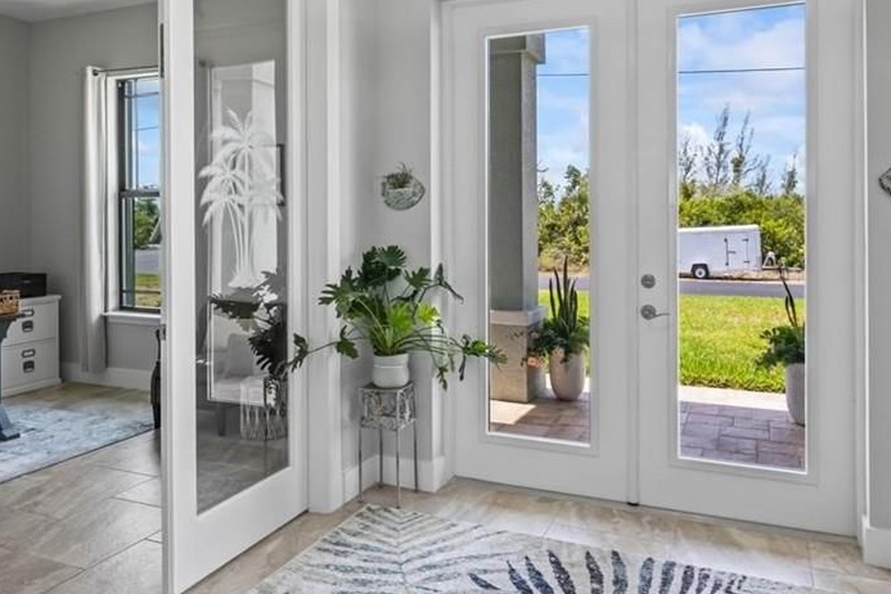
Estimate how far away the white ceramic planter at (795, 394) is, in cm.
282.2
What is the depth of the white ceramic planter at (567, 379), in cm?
317.4
